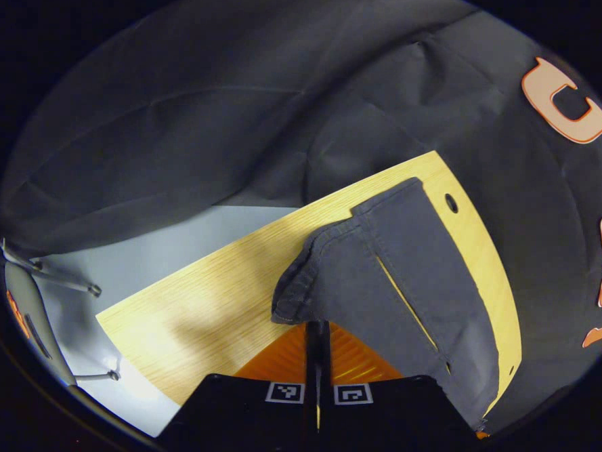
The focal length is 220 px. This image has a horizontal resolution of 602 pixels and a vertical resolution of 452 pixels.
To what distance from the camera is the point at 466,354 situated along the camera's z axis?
0.264 metres

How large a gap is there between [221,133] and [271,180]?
40.0 cm

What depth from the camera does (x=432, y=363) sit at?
22.8cm

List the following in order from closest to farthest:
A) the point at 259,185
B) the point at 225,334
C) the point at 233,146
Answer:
the point at 225,334
the point at 233,146
the point at 259,185

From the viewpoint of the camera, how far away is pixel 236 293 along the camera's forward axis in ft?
0.666

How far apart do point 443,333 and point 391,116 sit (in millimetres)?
735

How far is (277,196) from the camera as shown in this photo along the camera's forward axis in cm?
103.3

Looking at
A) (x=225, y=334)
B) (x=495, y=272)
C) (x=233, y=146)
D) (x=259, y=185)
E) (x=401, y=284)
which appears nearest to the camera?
(x=225, y=334)

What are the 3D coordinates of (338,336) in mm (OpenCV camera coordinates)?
(20, 72, 109)

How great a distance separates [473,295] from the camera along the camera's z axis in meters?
0.334

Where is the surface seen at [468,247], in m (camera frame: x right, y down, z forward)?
(0.401, 0.053, 0.406)

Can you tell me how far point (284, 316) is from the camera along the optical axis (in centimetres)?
20.5

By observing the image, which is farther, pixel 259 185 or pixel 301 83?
pixel 259 185

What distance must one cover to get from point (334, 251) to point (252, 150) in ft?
1.955

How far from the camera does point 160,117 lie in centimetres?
41.5

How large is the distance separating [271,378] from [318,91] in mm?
738

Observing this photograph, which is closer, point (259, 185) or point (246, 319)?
point (246, 319)

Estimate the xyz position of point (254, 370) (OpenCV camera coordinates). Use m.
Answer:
(-0.023, 0.075, 0.077)

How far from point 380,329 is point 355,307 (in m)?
0.052

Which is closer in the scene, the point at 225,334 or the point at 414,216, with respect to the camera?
the point at 225,334

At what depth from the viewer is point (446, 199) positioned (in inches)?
17.54

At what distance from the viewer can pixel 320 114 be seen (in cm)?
68.4

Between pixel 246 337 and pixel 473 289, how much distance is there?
17.92 inches
